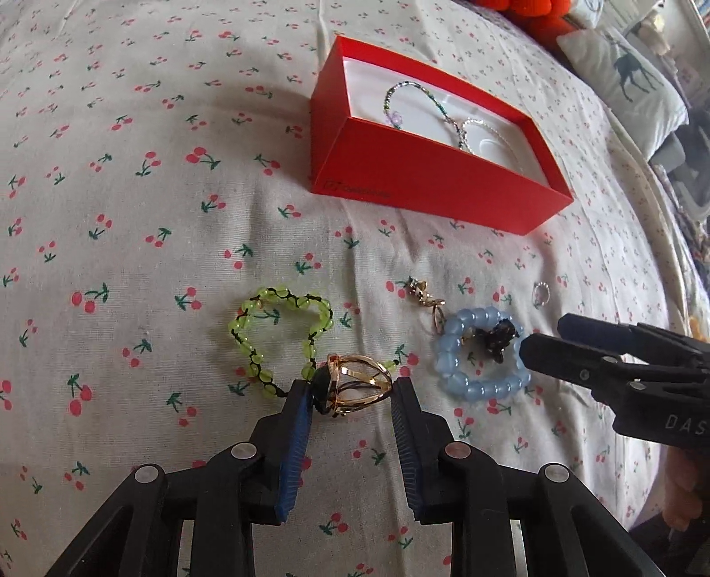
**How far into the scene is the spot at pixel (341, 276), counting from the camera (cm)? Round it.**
roughly 16 cm

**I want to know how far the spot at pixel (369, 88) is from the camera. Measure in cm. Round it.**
roughly 17 cm

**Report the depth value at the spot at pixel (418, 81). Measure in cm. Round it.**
roughly 19 cm

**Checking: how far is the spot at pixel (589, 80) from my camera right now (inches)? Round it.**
roughly 21 in

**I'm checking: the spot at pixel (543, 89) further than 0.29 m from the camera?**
yes

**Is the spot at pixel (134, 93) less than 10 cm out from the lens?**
no

